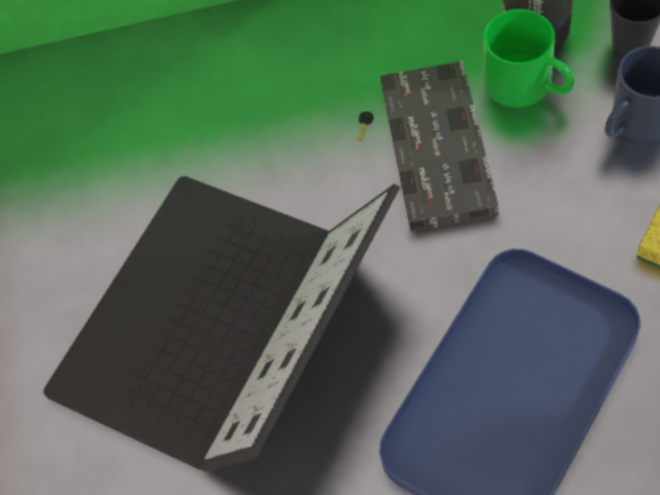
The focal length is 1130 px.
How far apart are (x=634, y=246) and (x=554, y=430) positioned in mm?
244

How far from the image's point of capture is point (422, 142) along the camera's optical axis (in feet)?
4.49

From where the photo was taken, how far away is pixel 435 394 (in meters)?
1.23

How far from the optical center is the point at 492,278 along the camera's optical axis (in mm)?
1291

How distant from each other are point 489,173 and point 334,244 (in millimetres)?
219

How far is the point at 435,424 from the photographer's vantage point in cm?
121.6

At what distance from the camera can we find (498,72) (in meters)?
1.35

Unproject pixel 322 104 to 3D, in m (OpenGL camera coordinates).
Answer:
(-0.009, 0.183, -1.440)

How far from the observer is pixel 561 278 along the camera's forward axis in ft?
4.20

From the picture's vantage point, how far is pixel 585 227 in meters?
1.31

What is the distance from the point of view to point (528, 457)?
118.7 cm

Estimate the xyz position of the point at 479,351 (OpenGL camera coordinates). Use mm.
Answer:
(165, -114, -1250)
